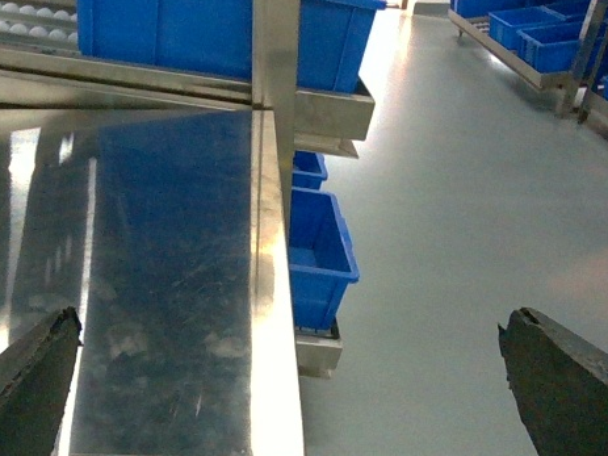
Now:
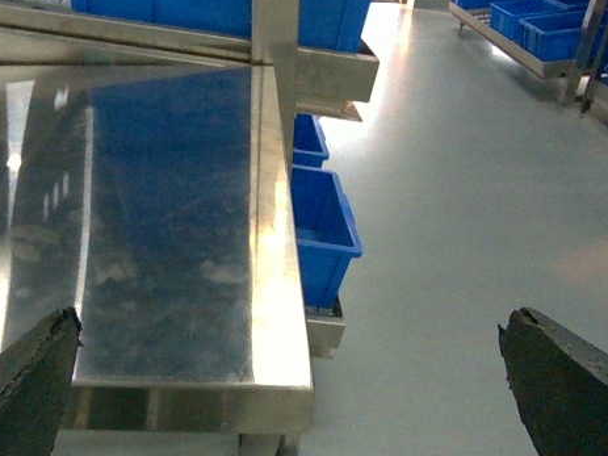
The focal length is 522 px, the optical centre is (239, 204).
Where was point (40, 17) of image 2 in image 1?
[48, 62]
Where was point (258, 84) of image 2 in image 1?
[258, 132]
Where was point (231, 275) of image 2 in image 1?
[233, 349]
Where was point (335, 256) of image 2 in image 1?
[333, 281]
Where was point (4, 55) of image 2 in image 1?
[15, 98]
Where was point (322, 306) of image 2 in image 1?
[320, 328]
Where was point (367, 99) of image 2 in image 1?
[362, 138]
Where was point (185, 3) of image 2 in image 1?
[188, 46]
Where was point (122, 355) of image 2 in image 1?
[136, 434]
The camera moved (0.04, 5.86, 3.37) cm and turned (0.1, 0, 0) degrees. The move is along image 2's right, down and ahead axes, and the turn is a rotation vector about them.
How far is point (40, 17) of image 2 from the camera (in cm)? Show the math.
Match in image 1: (48, 62)
Lens distortion: small
Corrected for the turn = (48, 62) rotated by (-0.1, 0, 0) degrees = (48, 63)
Shift in y = 63 − 17 = 46 px
Pixels from centre = 63 − 204 = -141 px
Depth = (focal length × move down − pixels from centre × move ahead) / shift = (522 × 5.86 − (-141) × 3.37) / 46 = (3058.92 − (-475.17)) / 46 = 3534.09 / 46 = 76.8 cm
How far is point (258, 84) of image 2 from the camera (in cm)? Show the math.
Match in image 1: (258, 132)
Lens distortion: small
Corrected for the turn = (258, 132) rotated by (-0.1, 0, 0) degrees = (258, 133)
Shift in y = 133 − 84 = 49 px
Pixels from centre = 133 − 204 = -71 px
Depth = (focal length × move down − pixels from centre × move ahead) / shift = (522 × 5.86 − (-71) × 3.37) / 49 = (3058.92 − (-239.27)) / 49 = 3298.19 / 49 = 67.3 cm
